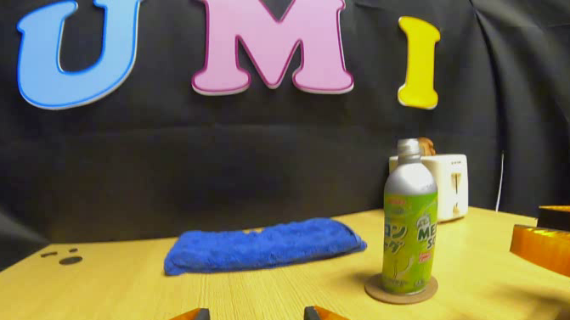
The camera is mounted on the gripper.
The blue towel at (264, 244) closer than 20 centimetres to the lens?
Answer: No
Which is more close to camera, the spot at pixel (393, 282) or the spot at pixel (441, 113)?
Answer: The spot at pixel (393, 282)
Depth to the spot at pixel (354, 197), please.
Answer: ~74 centimetres
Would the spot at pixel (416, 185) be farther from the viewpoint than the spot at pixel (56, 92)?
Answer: No
